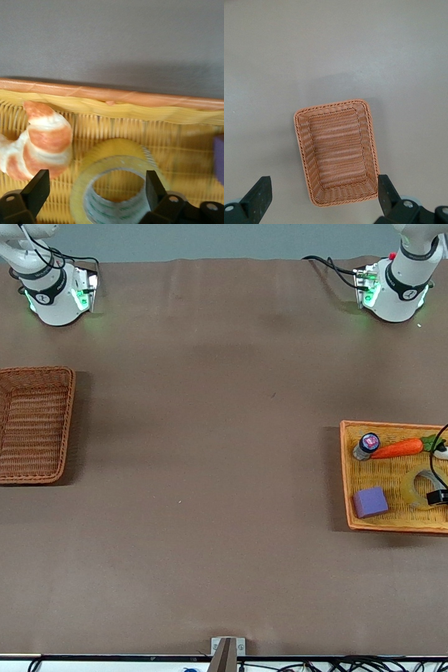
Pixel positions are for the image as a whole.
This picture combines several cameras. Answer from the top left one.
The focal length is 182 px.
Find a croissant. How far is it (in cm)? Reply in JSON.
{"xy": [35, 145], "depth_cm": 18.7}
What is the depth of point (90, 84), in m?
0.22
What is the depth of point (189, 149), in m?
0.23
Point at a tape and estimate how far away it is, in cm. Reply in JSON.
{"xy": [112, 156], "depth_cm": 18.6}
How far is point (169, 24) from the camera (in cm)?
20.6
